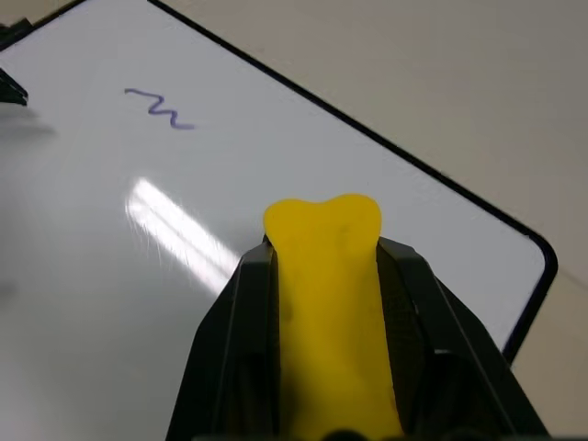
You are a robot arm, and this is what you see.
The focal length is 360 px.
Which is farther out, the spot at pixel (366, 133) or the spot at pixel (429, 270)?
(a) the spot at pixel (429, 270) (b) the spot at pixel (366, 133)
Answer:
b
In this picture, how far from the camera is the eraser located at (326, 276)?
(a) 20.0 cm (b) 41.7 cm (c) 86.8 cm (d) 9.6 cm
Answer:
d
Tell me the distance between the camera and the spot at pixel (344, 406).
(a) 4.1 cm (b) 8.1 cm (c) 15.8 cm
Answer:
b
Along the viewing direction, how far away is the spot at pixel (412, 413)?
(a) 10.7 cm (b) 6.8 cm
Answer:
b
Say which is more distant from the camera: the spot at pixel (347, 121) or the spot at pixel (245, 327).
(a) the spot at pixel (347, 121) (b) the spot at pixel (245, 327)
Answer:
a
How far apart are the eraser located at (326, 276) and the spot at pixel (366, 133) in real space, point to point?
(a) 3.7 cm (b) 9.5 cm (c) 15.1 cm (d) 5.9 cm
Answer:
b
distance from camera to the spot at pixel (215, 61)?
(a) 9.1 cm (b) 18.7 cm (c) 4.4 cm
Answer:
b
